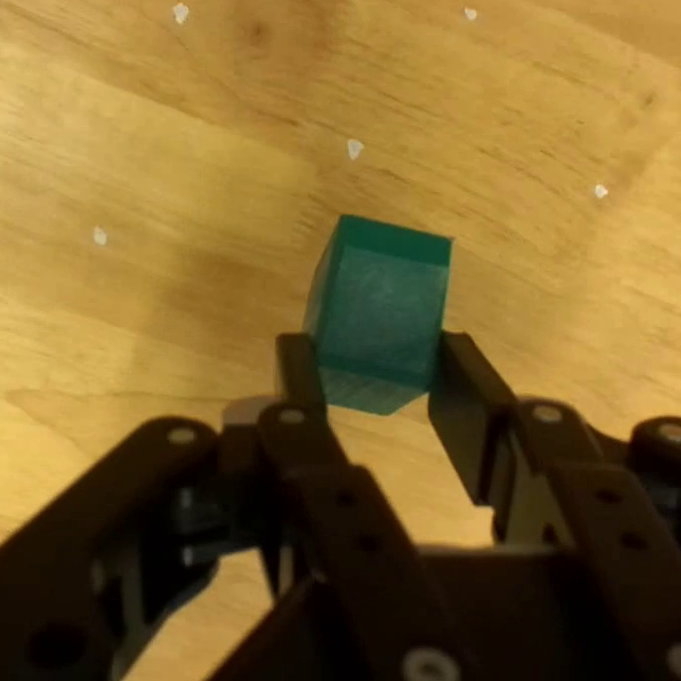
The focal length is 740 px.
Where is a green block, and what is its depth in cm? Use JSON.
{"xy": [376, 300], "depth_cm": 16.4}
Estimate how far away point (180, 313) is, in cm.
26.4
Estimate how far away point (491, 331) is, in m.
0.282
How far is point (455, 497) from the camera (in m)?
0.299
